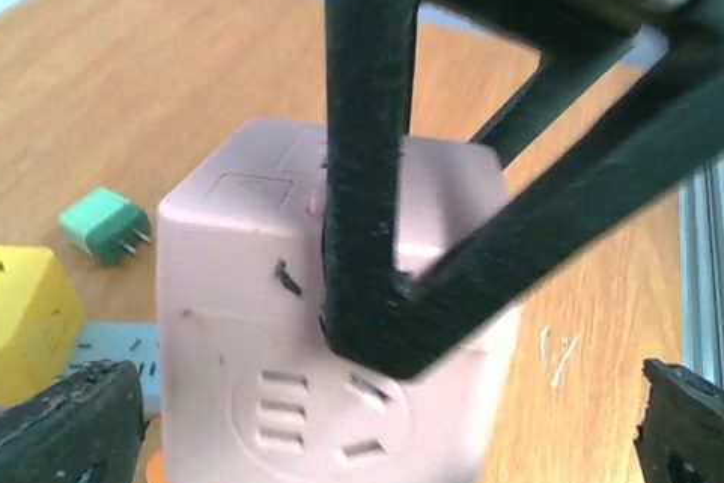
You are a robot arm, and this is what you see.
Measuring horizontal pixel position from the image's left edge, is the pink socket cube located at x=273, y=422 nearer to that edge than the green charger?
No
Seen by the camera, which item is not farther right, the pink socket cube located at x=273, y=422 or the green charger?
The green charger
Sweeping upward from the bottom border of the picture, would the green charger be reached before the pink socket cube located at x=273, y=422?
No
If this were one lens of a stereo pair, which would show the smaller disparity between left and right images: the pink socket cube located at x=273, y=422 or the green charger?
The green charger
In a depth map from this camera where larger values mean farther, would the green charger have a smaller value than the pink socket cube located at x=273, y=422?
No
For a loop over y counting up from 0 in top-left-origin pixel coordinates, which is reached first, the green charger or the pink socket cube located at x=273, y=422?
The green charger
